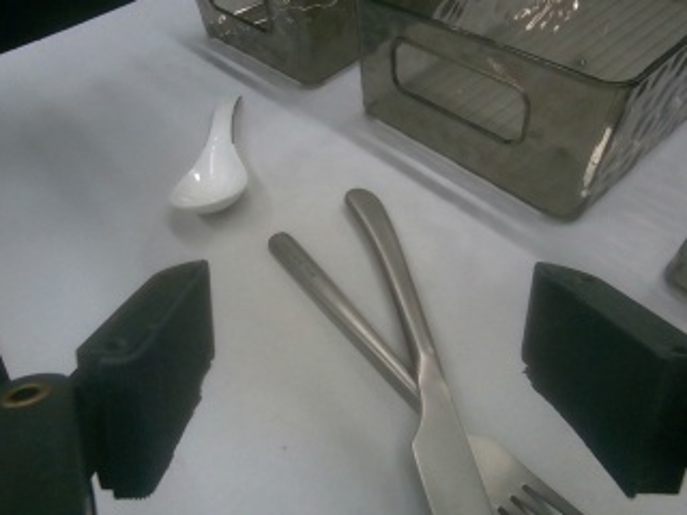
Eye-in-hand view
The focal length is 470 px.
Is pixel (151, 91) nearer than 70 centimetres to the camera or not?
Yes.

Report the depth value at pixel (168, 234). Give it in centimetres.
It's roughly 25.5 centimetres from the lens.

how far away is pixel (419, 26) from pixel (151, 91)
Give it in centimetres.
22.5 centimetres

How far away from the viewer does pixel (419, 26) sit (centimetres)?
The camera is 22.4 centimetres from pixel (419, 26).

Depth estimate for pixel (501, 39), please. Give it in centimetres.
Approximately 34.2 centimetres.

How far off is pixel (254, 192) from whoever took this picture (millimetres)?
Maybe 270 millimetres.

